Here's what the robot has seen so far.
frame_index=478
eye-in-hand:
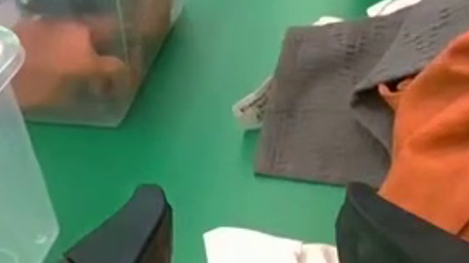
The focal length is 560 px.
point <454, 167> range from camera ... 259 mm
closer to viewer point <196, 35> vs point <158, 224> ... point <158, 224>
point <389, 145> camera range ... 375 mm
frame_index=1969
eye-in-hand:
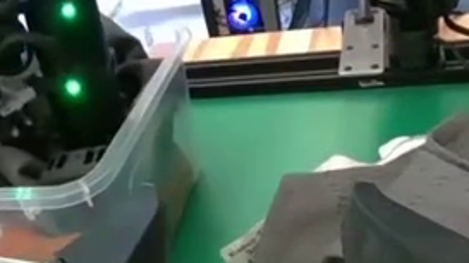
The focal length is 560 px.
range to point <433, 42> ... 637 mm
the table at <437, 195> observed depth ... 358 mm
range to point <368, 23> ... 741 mm
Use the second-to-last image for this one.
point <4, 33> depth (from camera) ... 313 mm
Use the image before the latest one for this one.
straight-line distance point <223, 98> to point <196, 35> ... 112 mm
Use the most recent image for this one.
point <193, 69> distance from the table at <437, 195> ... 461 mm
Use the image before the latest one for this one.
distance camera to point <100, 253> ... 75 mm
